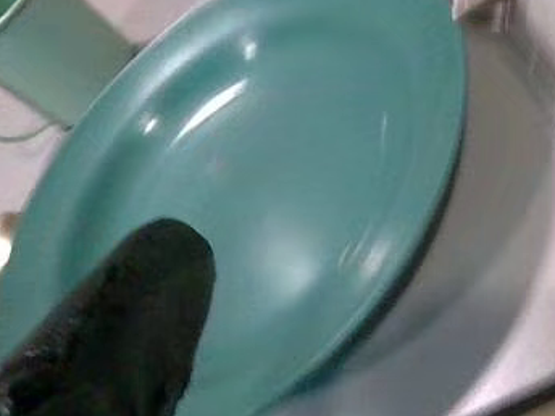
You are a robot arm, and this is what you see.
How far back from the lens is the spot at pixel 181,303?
91 mm

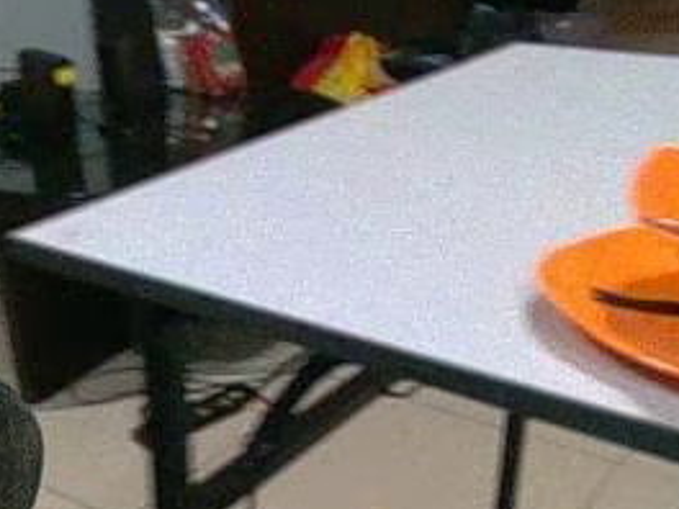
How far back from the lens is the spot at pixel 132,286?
549 mm

